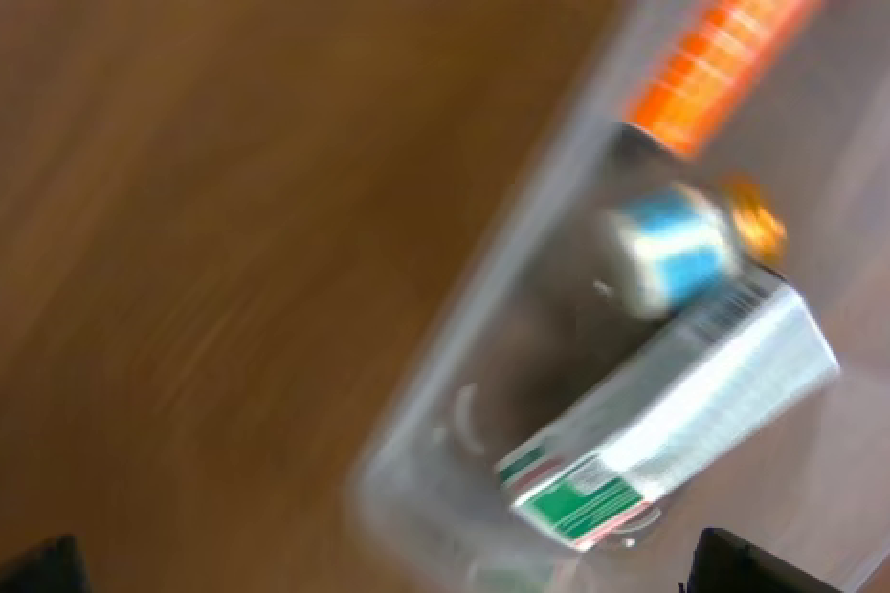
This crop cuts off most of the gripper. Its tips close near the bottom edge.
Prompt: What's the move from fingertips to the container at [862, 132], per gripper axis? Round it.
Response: right 0.18m, up 0.04m, forward 0.18m

